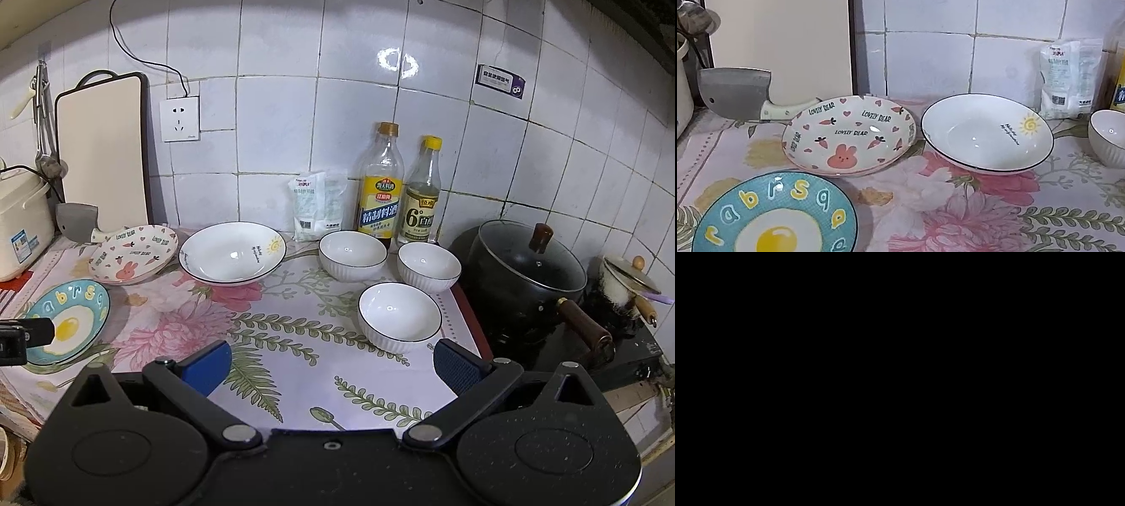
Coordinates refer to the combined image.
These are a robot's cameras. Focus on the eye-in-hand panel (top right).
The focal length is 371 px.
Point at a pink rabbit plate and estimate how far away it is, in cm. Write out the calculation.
Location: (849, 141)
Edge pixels: (782, 144), (917, 127)
Span in pixels = sqrt((917 - 782)^2 + (144 - 127)^2) = 136 px
Real span: about 20.5 cm
Depth = focal length * real span / span in pixels = 371 * 20.5 / 136 = 55.9 cm
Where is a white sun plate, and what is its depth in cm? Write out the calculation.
Location: (986, 132)
Edge pixels: (922, 119), (1054, 147)
Span in pixels = sqrt((1054 - 922)^2 + (147 - 119)^2) = 135 px
Real span: about 21.2 cm
Depth = focal length * real span / span in pixels = 371 * 21.2 / 135 = 58.3 cm
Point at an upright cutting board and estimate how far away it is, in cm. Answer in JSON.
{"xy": [776, 0], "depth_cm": 53.5}
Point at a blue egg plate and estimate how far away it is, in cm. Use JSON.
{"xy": [773, 234], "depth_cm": 43.4}
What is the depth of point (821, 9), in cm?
54.2
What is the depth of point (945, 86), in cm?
66.5
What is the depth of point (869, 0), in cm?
56.7
